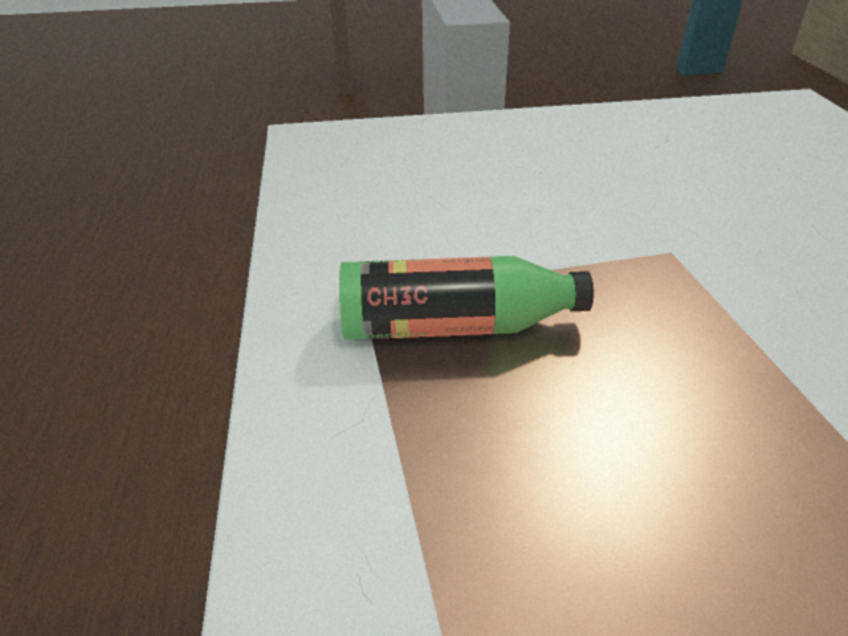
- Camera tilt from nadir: 51°
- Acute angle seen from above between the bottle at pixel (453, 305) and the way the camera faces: 88°
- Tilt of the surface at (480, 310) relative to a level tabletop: 75°
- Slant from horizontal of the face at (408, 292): 43°
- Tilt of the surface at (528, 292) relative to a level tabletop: 54°
